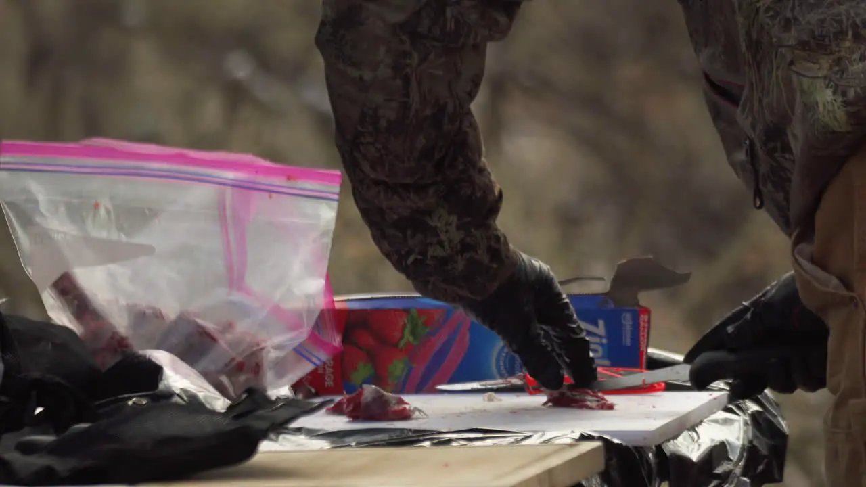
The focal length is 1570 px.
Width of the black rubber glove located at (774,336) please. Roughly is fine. Looks like 10 cm.
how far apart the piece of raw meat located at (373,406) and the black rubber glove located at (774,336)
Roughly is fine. Around 32 cm, point to point.
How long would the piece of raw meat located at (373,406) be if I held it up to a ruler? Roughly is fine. 7 cm, roughly.
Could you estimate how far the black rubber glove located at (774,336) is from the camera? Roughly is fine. It's 113 cm away.
